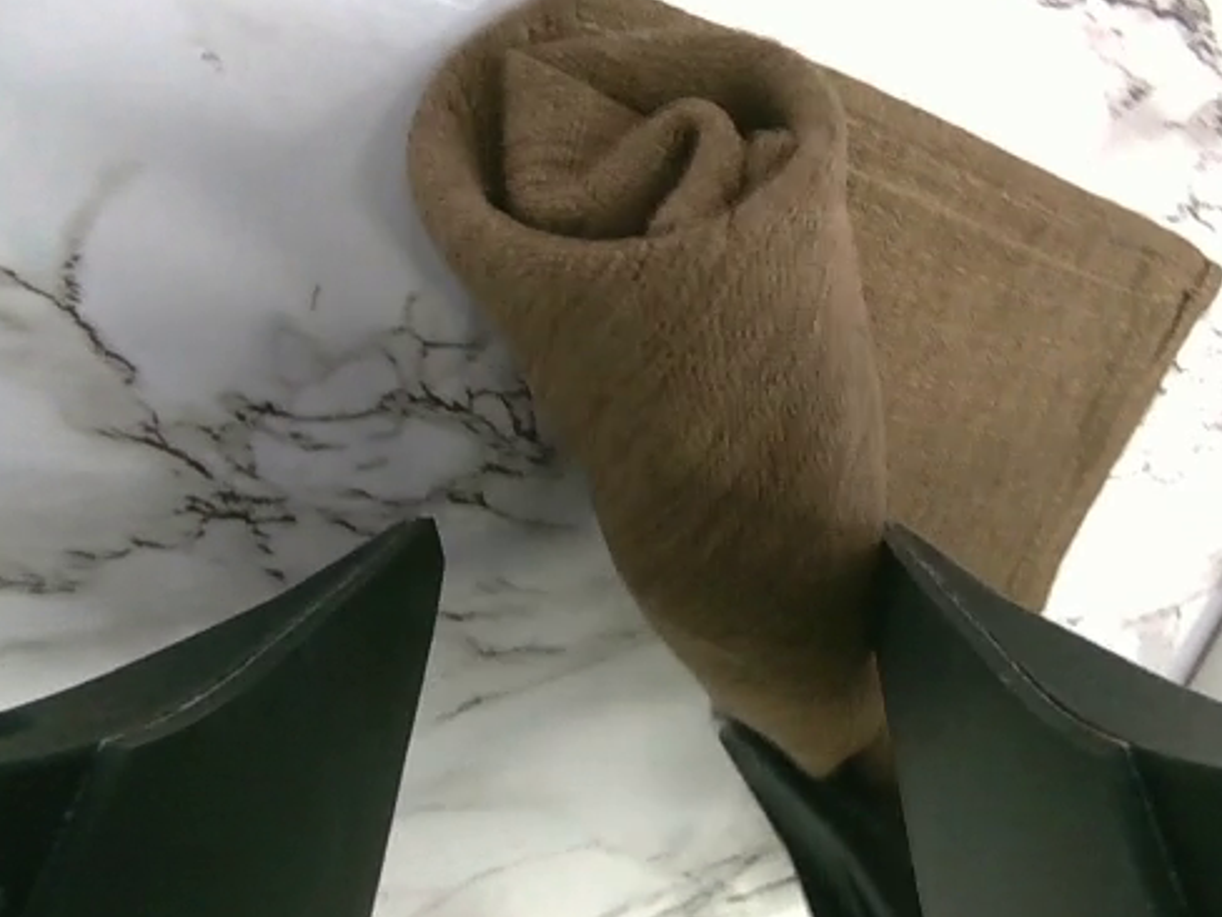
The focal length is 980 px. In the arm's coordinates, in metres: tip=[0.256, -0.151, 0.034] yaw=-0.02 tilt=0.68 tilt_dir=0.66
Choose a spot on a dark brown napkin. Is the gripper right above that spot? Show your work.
Dark brown napkin: pixel (687, 289)
Spot straight below the gripper: (650, 546)
Gap right in the image ≈ -0.001 m
Gap up in the image ≈ 0.045 m
Image right, in the arm's axes = (cos(yaw), sin(yaw)) = (cos(-0.02), sin(-0.02)) = (1.000, -0.020)
Image up, in the arm's axes = (-sin(yaw), cos(yaw)) = (0.020, 1.000)
Move = gap right · image right + gap up · image up = -0.001 · (1.000, -0.020) + 0.045 · (0.020, 1.000) = (0.000, 0.045) m
New position = tip + move = (0.256, -0.151) + (0.000, 0.045) = (0.256, -0.106) m
Length of the move = √(0.000² + 0.045²) = 0.045 m
Lined up (within 0.02 m)? 0.045 ≥ 0.02, so no
